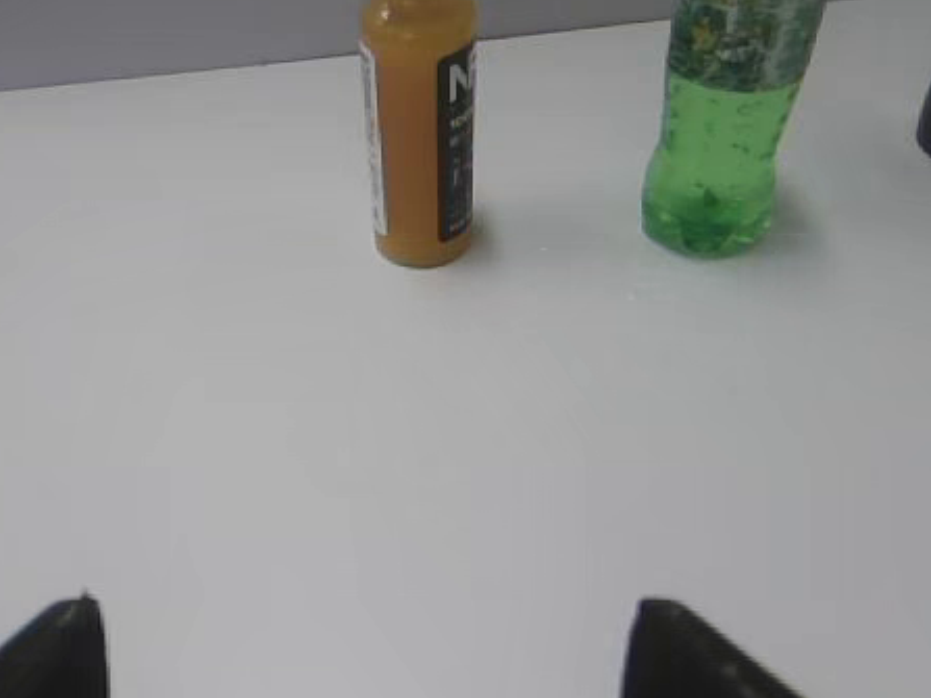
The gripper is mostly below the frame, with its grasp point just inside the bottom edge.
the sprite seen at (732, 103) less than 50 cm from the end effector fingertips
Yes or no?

yes

